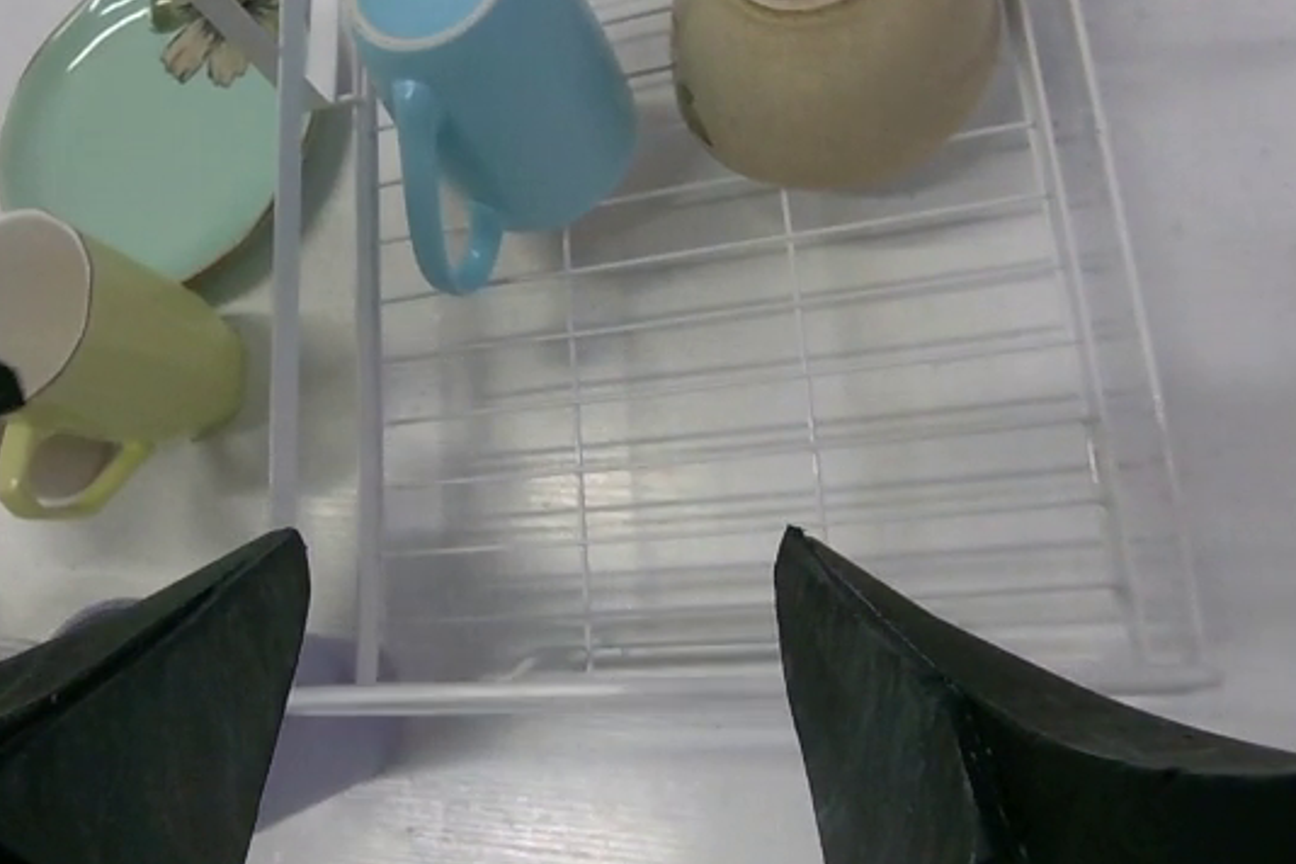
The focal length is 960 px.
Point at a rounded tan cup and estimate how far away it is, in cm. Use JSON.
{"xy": [833, 20], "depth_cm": 29.0}
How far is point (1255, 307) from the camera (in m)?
0.33
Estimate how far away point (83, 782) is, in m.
0.08
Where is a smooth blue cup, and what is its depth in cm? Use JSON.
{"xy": [491, 57], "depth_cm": 29.1}
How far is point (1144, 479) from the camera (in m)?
0.33
